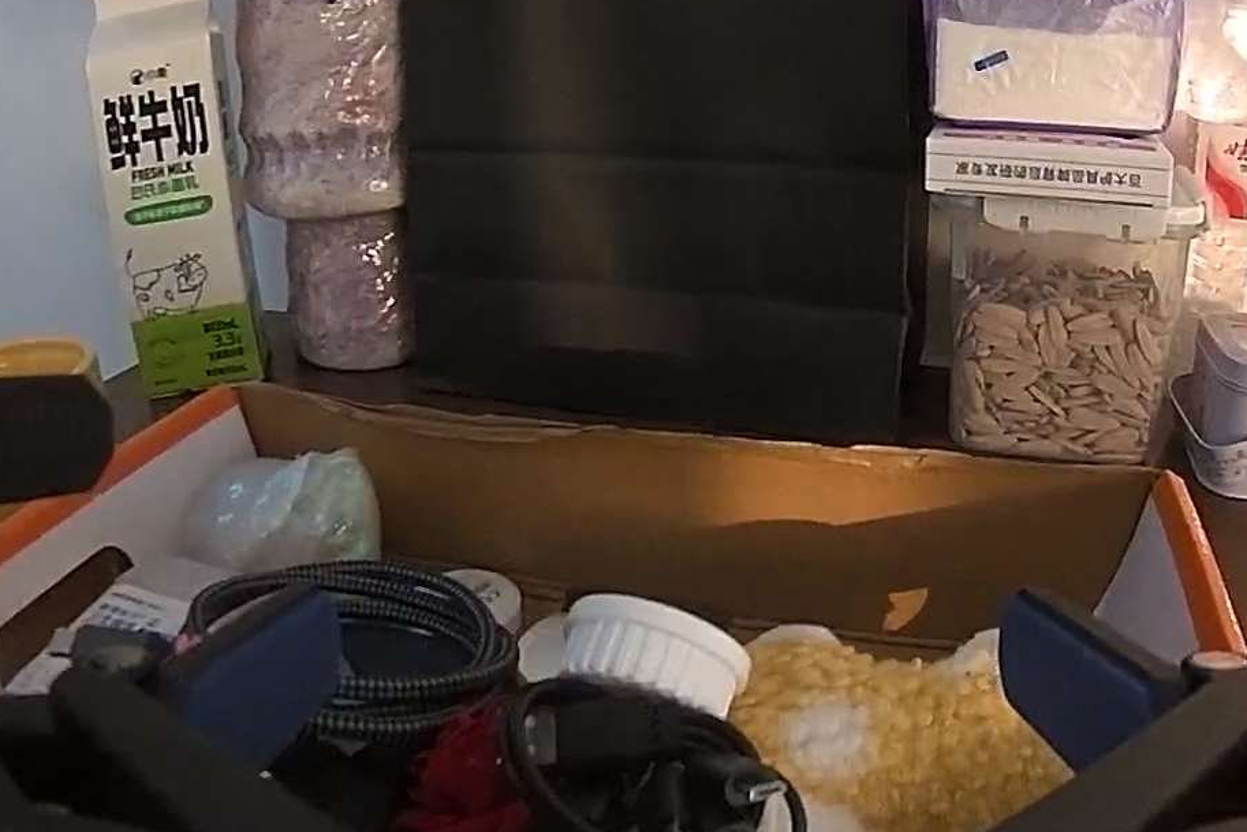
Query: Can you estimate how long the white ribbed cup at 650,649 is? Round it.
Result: 4 centimeters
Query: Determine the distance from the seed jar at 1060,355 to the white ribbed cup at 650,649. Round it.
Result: 28 centimeters
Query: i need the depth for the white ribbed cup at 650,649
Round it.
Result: 19 centimeters
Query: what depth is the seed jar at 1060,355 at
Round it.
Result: 41 centimeters
